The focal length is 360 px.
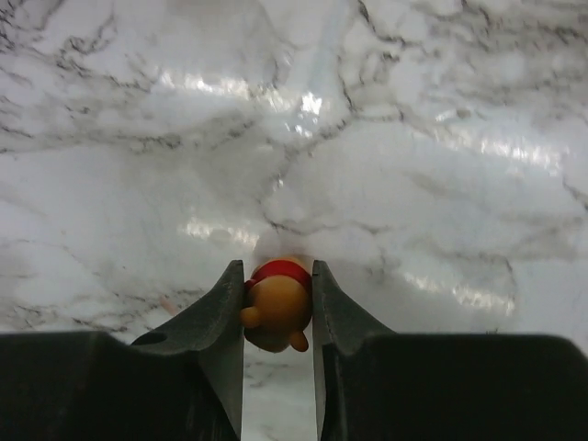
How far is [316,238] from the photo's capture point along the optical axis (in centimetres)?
16.4

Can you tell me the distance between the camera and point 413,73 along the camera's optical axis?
146 mm

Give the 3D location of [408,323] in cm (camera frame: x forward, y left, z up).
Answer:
(16.5, -5.1, -4.7)

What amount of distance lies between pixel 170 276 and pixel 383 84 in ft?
0.432

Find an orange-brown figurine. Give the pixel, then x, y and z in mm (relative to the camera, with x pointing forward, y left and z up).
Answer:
(276,312), at (117, 7, -29)

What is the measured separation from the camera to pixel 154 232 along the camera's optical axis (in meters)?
0.174

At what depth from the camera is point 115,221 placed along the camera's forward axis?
17.6 centimetres

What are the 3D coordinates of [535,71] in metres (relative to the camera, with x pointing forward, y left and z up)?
(0.140, -0.094, 0.060)

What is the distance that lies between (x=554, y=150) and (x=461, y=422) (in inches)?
6.05

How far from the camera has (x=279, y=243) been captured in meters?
0.167

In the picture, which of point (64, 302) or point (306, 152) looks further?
point (64, 302)

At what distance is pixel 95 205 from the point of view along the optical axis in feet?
0.576

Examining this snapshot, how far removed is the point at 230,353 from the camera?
0.298 ft

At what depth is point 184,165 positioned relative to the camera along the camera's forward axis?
0.166 metres

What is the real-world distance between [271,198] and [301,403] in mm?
104

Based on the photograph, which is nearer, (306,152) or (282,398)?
(306,152)

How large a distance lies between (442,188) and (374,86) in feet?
0.169

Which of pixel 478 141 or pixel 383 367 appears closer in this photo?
pixel 383 367
